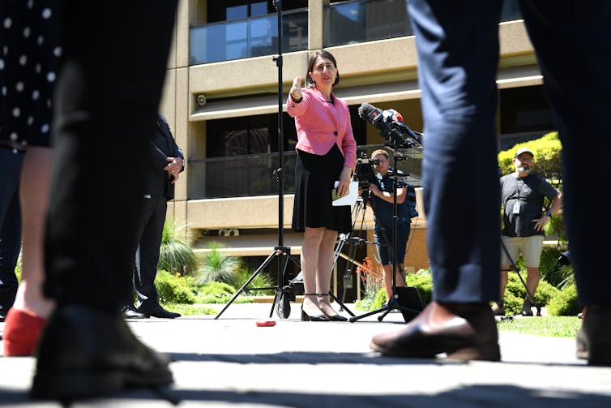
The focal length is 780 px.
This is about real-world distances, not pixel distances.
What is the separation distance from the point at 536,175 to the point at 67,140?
8.31 metres

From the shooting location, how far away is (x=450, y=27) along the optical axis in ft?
6.63

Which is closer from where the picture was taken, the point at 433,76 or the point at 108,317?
the point at 108,317

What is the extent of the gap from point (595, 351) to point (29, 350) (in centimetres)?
143

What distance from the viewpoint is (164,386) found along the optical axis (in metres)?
1.43

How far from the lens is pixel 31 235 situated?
6.85 ft

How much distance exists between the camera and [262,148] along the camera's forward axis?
66.1 feet

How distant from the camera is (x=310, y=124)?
18.1ft

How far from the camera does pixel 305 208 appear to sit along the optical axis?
17.9 feet

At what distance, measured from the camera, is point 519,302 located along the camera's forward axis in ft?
28.0

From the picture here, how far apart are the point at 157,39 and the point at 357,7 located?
16.8m

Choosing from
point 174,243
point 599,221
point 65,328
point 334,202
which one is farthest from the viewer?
point 174,243

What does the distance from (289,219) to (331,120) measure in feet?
38.1

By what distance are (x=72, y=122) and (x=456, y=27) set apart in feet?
3.59

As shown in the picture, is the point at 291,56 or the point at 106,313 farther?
the point at 291,56

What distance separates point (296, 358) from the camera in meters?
2.06

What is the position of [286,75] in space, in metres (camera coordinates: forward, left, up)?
(17.70, 0.43, 2.91)

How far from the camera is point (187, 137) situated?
62.1 feet

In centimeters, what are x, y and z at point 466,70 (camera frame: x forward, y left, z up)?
(201, -41, 34)

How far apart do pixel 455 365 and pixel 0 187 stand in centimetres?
401

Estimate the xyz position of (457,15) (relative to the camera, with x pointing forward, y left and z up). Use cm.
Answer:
(202, -39, 48)

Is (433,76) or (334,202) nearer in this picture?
(433,76)

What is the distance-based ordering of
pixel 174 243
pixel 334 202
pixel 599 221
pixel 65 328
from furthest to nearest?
1. pixel 174 243
2. pixel 334 202
3. pixel 599 221
4. pixel 65 328
